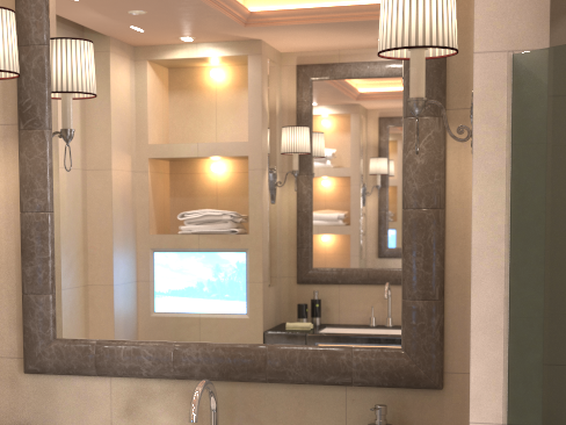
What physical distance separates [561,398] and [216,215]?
1805mm

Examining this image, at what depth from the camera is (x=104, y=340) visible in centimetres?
271

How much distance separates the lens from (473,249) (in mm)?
1787

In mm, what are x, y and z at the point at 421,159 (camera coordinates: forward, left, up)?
(2506, -331, 124)

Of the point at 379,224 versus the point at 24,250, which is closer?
the point at 379,224

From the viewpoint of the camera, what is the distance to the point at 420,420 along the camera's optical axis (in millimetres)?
2545

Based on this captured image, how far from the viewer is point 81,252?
2726 millimetres

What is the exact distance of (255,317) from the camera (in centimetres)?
262

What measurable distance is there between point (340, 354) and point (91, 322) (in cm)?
68

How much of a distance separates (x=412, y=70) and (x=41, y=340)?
1.22 metres

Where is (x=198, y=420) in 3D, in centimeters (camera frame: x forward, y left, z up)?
(267, 22, -55)

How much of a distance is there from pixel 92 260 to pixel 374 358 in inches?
31.2

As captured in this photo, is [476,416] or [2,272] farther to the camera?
[2,272]

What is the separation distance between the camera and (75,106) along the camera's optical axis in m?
2.73

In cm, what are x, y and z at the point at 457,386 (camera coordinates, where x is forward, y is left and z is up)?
(252, -43, -43)

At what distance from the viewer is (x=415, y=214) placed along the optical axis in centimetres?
251

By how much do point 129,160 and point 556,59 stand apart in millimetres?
2203

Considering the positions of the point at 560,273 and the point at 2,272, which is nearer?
the point at 2,272

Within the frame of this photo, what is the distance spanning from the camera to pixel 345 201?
257 cm

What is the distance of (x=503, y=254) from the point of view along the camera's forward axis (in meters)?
1.78

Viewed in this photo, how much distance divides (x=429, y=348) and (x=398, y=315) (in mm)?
112

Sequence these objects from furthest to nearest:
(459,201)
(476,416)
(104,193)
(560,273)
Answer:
(560,273)
(104,193)
(459,201)
(476,416)

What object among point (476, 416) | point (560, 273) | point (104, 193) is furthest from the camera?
point (560, 273)
